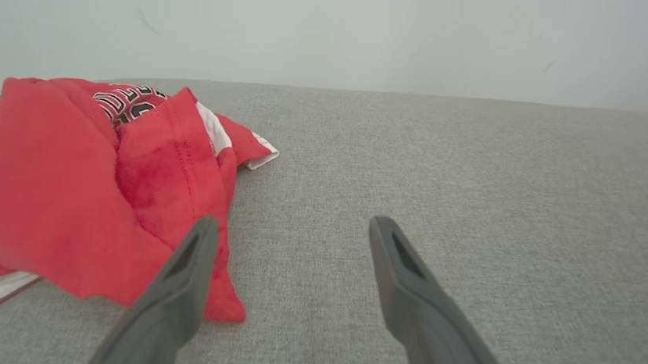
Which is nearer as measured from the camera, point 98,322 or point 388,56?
point 98,322

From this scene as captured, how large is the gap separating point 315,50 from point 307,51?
0.011 meters

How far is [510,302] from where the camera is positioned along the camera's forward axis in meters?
0.185

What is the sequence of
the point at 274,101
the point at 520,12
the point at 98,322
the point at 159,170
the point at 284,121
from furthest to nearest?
the point at 520,12 → the point at 274,101 → the point at 284,121 → the point at 159,170 → the point at 98,322

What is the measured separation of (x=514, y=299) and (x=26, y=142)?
23.0 cm

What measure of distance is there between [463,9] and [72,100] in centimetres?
47.4

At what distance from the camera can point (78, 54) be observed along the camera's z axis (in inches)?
19.78

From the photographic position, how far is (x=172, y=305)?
7.4 cm

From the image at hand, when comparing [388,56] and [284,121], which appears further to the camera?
[388,56]

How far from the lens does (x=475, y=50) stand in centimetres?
53.3

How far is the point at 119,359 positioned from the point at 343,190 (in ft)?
0.599

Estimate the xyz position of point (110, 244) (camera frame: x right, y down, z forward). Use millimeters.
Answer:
(-79, 23, 134)

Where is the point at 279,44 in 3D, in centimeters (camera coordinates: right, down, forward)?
(-6.0, -18.4, 51.2)

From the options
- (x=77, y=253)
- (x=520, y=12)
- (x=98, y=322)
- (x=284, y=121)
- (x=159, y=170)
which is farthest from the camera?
(x=520, y=12)

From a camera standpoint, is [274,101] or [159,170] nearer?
[159,170]

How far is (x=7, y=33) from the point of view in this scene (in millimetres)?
481

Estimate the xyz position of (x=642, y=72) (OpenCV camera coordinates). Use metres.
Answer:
(0.444, -0.153, 0.562)

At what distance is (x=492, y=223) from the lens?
0.225 meters

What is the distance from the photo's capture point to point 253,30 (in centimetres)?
50.0

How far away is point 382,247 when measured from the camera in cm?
9.5

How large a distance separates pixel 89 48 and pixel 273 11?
0.260m

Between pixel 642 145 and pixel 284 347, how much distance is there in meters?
0.347

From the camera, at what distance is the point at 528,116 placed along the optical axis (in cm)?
36.4
